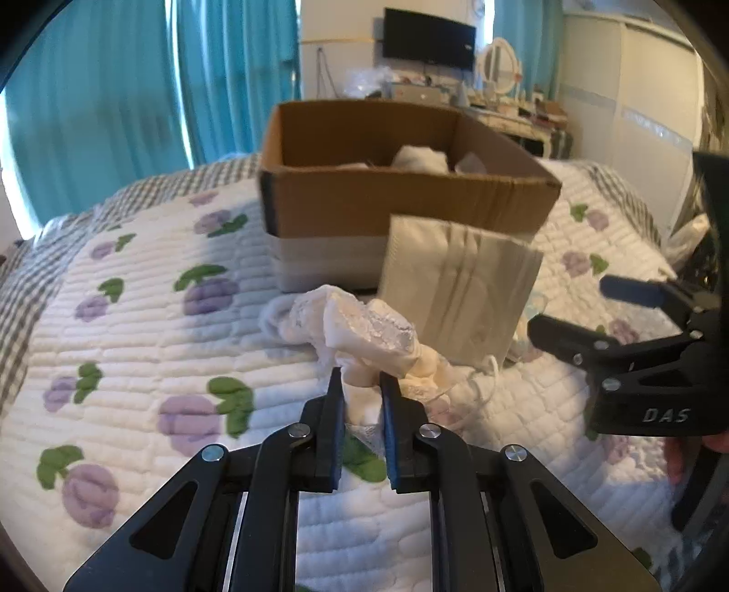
### Estimate the extra distance from the camera to the open cardboard box located at <401, 210> compared with point <335, 169>. Tell me briefly.
About 0.024 metres further away.

### Can you estimate how far the point located at <460, 296> is from the open cardboard box located at <401, 210>? Answer in a sentence.
I get 0.064 metres.

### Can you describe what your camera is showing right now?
My black gripper is holding a crumpled piece of pale, lacy fabric over a quilted bed, with an open box and a pleated, light-coloured item behind it and another gripper at the right.

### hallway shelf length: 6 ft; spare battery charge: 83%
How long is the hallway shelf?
6 ft

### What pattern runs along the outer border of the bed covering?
A dark and white checked pattern

### Report the depth value at the point located at <460, 296>. Tell me briefly.
Depth: 0.167 metres.

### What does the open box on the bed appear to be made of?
Cardboard

